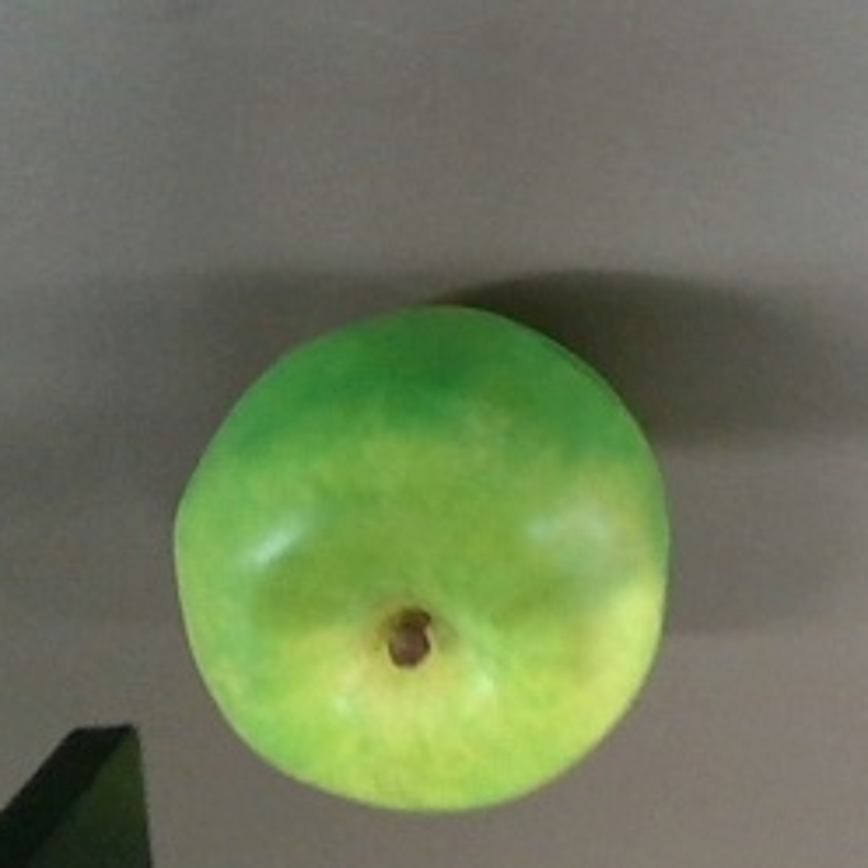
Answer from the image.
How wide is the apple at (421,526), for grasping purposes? 7.7cm.
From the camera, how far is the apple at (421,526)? 19.9cm.
